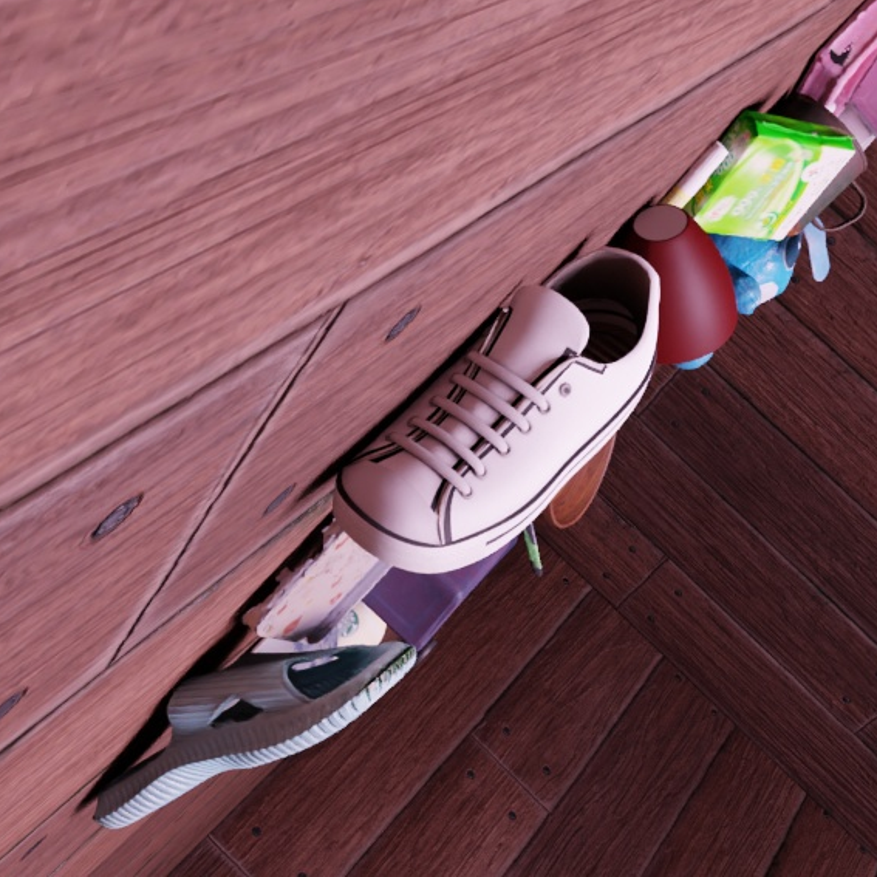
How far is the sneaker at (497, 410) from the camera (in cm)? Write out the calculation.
Edge pixels: (656, 272), (374, 556)
Real span parallel to the image plane ≈ 21.7 cm
Apparent span = sqrt((656 - 374)^2 + (556 - 272)^2) = 400 px
Focal length ≈ 1420 px
Distance = focal length * real span / apparent span = 1420 * 21.7 / 400 = 77.0 cm
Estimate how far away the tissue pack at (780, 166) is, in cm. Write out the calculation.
Edge pixels: (808, 121), (712, 235)
Real span parallel to the image plane ≈ 10.6 cm
Apparent span = sqrt((808 - 712)^2 + (235 - 121)^2) = 149 px
Distance = focal length * real span / apparent span = 1420 * 10.6 / 149 = 101.0 cm
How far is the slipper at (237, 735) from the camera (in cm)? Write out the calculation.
Edge pixels: (101, 792), (418, 656)
Real span parallel to the image plane ≈ 22.2 cm
Apparent span = sqrt((418 - 101)^2 + (792 - 656)^2) = 345 px
Distance = focal length * real span / apparent span = 1420 * 22.2 / 345 = 91.4 cm
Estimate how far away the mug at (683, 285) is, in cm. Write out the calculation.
Edge pixels: (645, 207), (701, 364)
Real span parallel to the image plane ≈ 11.1 cm
Apparent span = sqrt((701 - 645)^2 + (364 - 207)^2) = 167 px
Distance = focal length * real span / apparent span = 1420 * 11.1 / 167 = 94.4 cm
